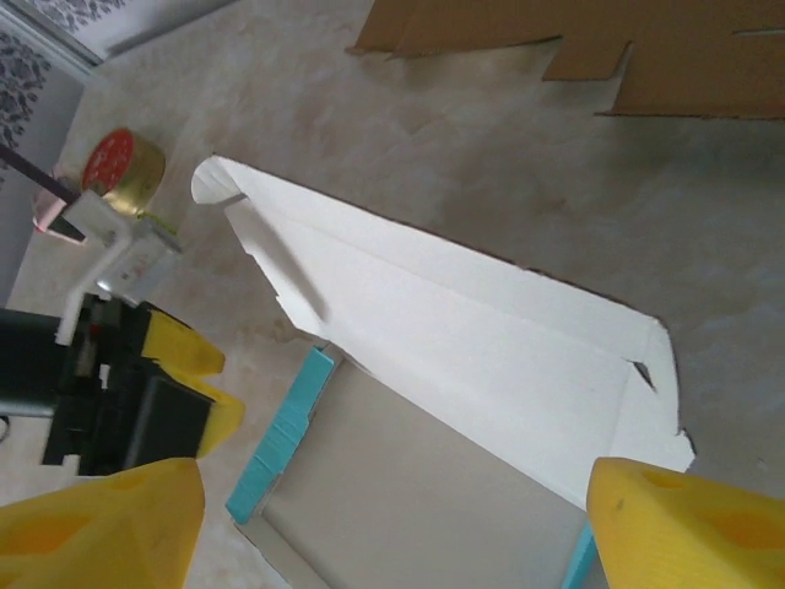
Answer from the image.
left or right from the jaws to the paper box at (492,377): right
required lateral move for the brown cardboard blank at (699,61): right
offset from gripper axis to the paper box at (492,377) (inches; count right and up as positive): 2, -2
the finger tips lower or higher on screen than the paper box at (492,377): lower
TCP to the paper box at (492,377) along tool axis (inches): 4
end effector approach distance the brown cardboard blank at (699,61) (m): 0.26
